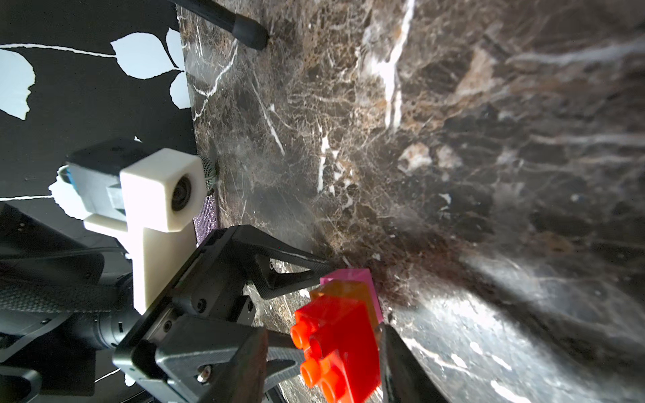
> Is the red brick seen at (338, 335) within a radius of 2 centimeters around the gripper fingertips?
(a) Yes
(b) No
a
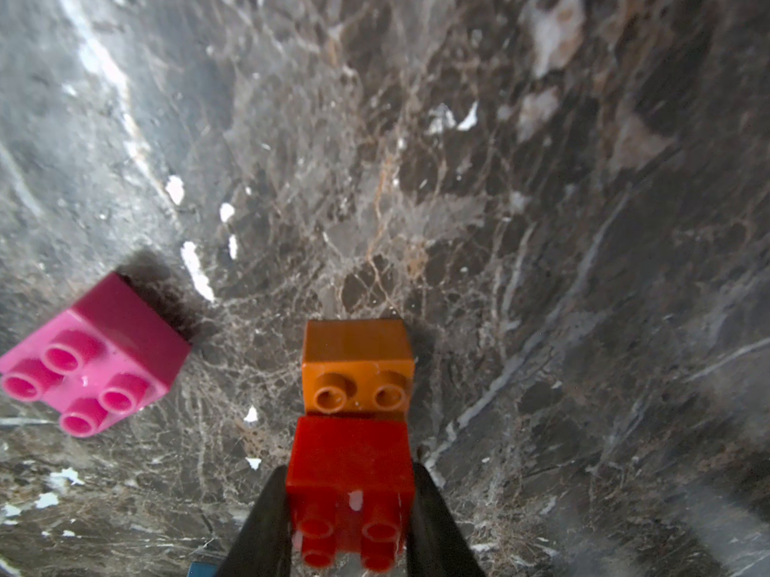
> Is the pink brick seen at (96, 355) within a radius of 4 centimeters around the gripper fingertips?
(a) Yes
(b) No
b
